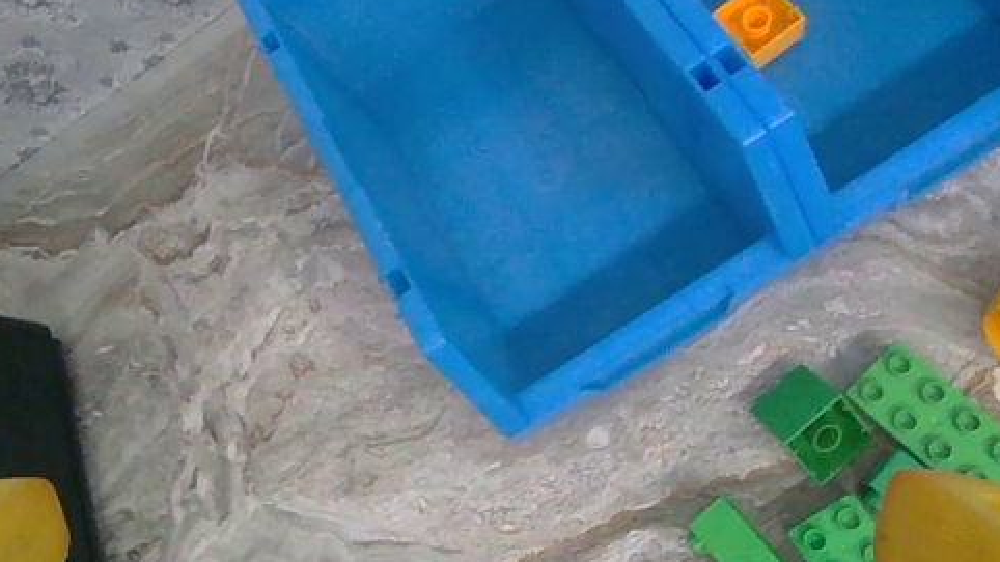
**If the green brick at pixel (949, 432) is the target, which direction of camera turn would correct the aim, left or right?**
right

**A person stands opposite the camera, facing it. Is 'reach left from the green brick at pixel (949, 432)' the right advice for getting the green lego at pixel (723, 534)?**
no

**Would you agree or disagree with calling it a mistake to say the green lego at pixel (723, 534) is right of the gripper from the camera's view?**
disagree

